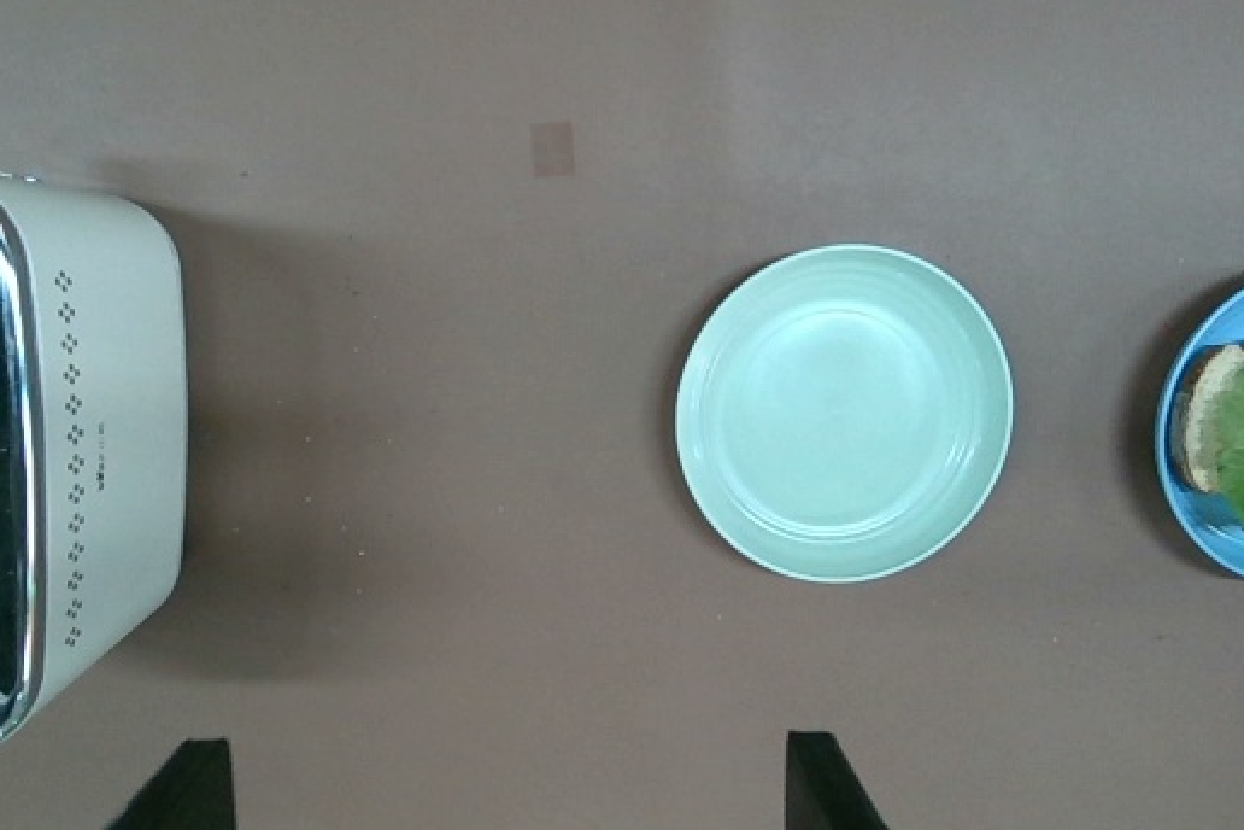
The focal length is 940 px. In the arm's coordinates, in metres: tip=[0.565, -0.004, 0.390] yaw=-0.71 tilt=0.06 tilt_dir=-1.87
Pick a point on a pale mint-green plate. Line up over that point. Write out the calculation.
Pale mint-green plate: pixel (842, 416)
Going straight down, the gripper lands at: (540, 412)
Offset right in the image: about 0.180 m
Offset up in the image: about -0.007 m
Image right, in the arm's axes = (cos(yaw), sin(yaw)) = (cos(-0.71), sin(-0.71)) = (0.758, -0.652)
Image up, in the arm's axes = (-sin(yaw), cos(yaw)) = (0.652, 0.758)
Move = offset right * image right + offset up * image up = 0.180 * (0.758, -0.652) + (-0.007) * (0.652, 0.758) = (0.132, -0.123) m
Goal = tip + move = (0.565, -0.004) + (0.132, -0.123) = (0.697, -0.127) m
Distance to move = sqrt(0.132^2 + (-0.123)^2) = 0.180 m
Lined up before moving (within 0.02 m)? 0.180 >= 0.02, so no
